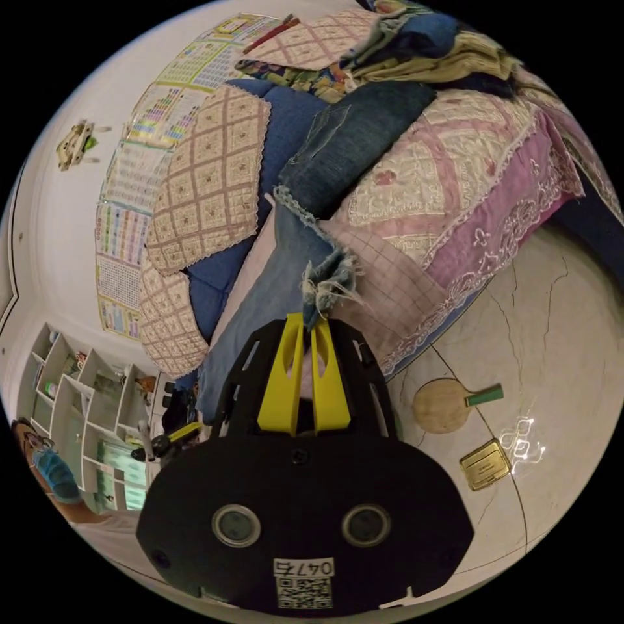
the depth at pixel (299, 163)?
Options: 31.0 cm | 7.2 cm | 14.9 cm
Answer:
31.0 cm
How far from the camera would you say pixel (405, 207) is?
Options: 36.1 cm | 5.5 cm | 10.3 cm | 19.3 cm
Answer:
19.3 cm
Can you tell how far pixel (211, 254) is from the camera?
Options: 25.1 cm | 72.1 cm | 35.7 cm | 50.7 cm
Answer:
72.1 cm
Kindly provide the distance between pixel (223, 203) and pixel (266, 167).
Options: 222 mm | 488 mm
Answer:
222 mm
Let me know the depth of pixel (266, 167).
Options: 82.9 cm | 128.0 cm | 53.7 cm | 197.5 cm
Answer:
53.7 cm
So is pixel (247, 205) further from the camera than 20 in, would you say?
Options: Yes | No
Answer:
Yes
